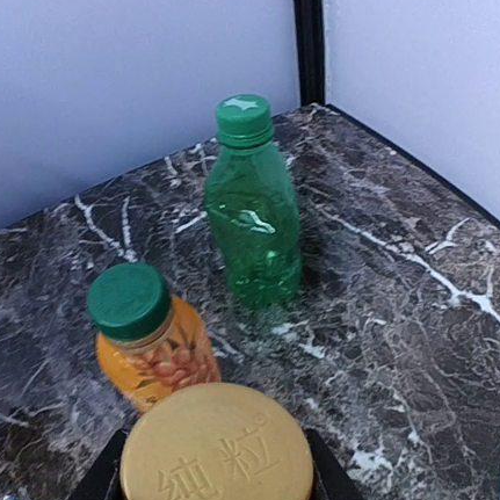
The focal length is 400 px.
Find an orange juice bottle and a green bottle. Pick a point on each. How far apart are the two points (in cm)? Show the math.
Orange juice bottle: at (154, 352), depth: about 18.8 cm
Green bottle: at (251, 195), depth: about 22.7 cm
Difference across the image: about 9.5 cm
Depth difference = 22.7 - 18.8 = 3.9 cm
Total distance = sqrt(difference across the image^2 + depth difference^2) = sqrt(9.5^2 + 3.9^2) = 10.3 cm
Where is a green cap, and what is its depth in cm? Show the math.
Pixel: (129, 302)
Edges: (94, 322), (163, 280)
Size in pixels = sqrt((163 - 94)^2 + (322 - 280)^2) = 81 px
True size: about 3.8 cm
Distance = focal length * true size / size in pixels = 400 * 3.8 / 81 = 18.8 cm
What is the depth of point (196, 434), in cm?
7.3
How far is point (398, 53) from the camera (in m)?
0.387
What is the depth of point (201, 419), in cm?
7.6
